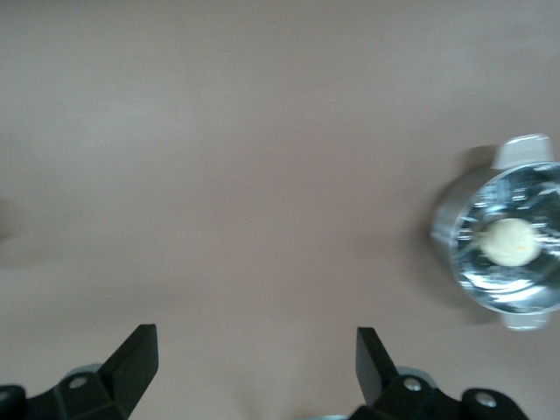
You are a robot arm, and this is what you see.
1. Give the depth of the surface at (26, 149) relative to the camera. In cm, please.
56.4 centimeters
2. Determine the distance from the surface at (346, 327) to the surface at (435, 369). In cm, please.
19.6 centimeters
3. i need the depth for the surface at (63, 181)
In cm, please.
57.5 centimeters
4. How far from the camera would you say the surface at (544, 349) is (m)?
0.631 meters
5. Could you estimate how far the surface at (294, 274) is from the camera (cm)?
60.5 centimeters
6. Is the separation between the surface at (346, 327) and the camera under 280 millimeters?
No
